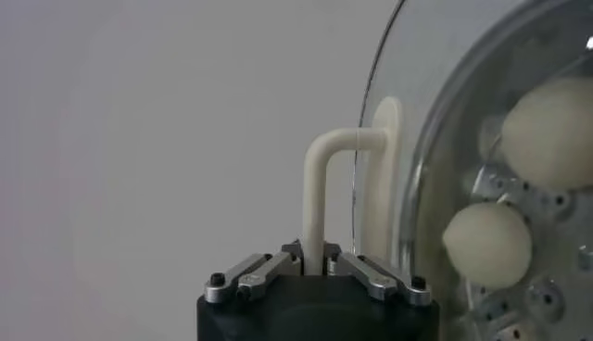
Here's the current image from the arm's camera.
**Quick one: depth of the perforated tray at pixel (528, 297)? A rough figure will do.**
236 mm

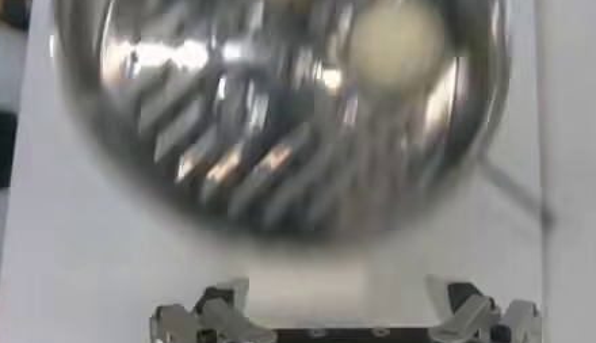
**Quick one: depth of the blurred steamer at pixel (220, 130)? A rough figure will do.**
345 mm

